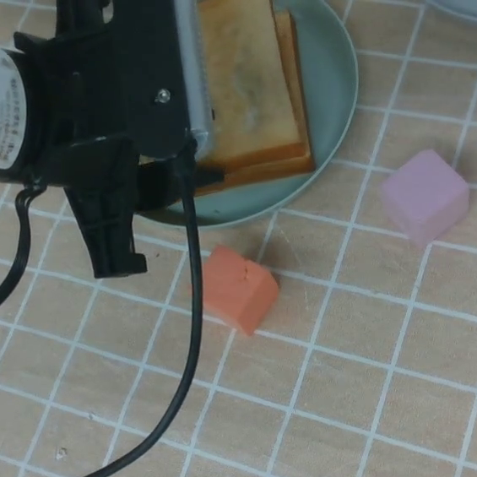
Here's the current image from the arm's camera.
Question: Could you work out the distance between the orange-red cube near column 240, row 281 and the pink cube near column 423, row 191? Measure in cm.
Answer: 11 centimetres

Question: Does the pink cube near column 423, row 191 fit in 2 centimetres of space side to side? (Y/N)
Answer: N

